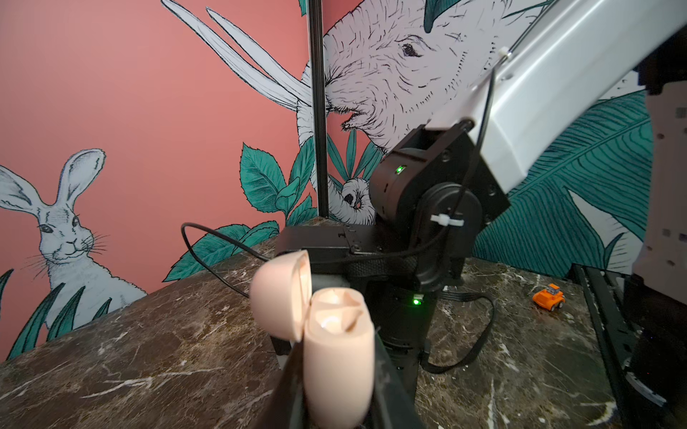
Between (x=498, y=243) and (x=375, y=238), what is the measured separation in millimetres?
600

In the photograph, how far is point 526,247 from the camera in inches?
23.30

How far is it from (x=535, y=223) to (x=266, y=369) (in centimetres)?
63.9

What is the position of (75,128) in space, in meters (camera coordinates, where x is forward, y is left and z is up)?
(0.418, 0.454, 0.127)

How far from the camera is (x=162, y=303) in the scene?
471mm

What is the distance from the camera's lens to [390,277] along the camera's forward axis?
0.163 meters

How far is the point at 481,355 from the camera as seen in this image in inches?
13.65

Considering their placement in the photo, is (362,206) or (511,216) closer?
(511,216)

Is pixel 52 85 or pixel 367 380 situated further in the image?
pixel 52 85

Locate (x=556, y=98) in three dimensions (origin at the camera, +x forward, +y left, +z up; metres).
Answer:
(0.139, -0.127, 0.059)

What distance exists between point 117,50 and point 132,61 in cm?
2.5

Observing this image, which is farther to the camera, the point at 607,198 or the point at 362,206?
the point at 362,206

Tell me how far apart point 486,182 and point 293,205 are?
75.3 centimetres

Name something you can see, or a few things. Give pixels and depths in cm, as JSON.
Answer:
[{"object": "peach case", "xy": [336, 356], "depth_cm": 6.1}, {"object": "lid", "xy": [278, 297], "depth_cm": 6.8}]

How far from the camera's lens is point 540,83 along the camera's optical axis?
135mm

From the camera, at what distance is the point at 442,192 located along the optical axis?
13.2cm

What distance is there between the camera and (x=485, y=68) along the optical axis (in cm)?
55.4

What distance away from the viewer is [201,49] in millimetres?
558
